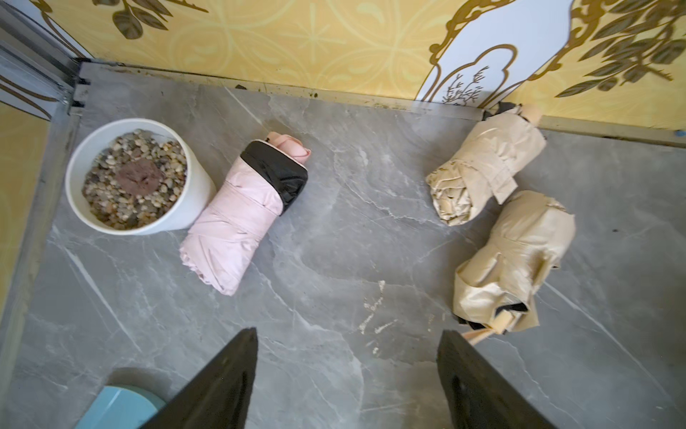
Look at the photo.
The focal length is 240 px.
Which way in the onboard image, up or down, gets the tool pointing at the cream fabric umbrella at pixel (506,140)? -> up
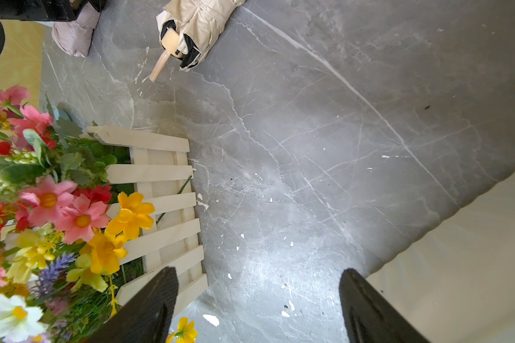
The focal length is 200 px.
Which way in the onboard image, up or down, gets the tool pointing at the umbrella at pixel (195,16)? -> up
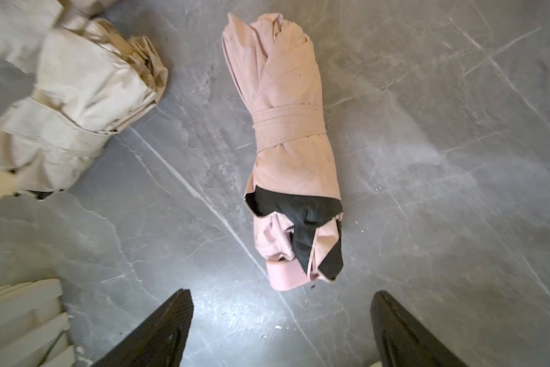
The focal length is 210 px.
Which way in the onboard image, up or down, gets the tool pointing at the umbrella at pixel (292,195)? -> up
